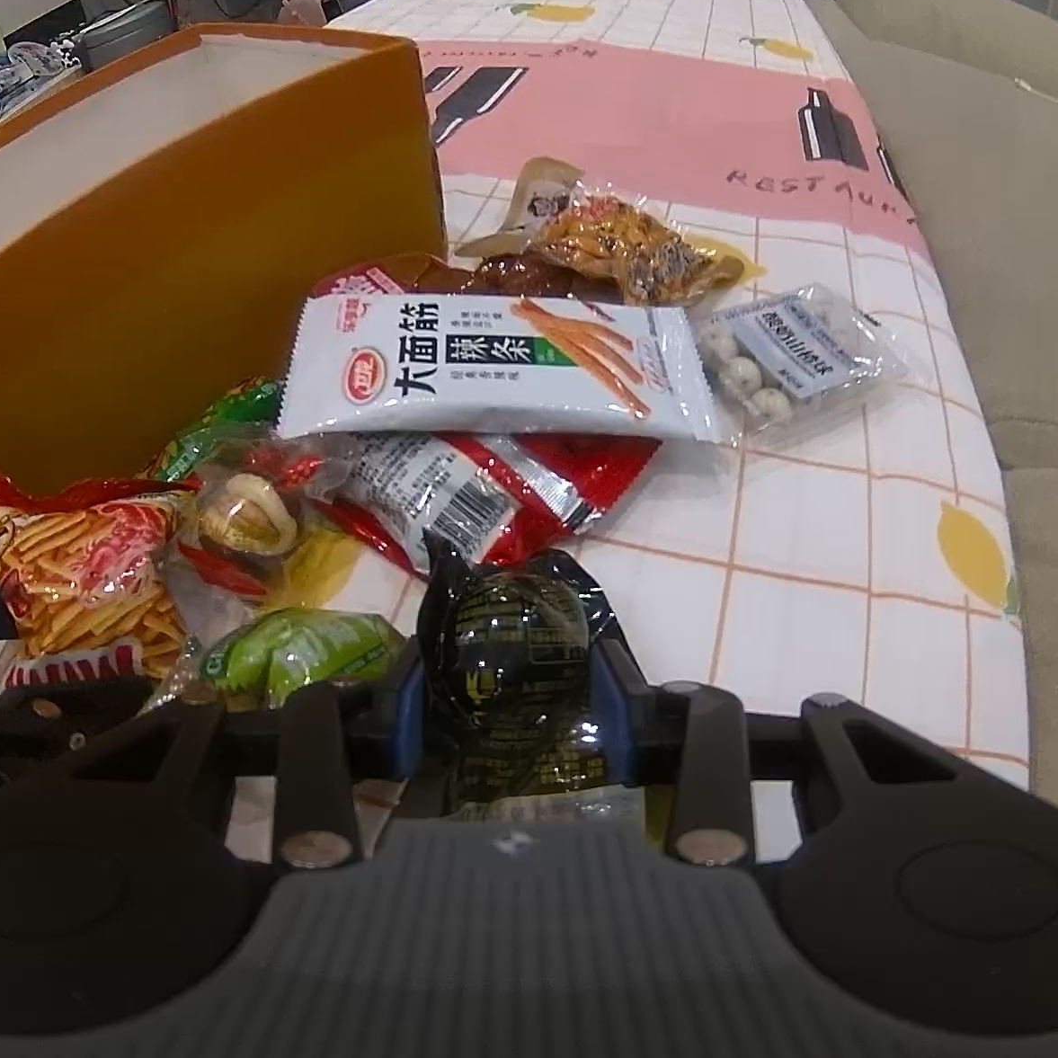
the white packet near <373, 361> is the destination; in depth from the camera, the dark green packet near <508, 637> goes farther
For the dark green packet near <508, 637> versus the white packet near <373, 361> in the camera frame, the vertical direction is down.
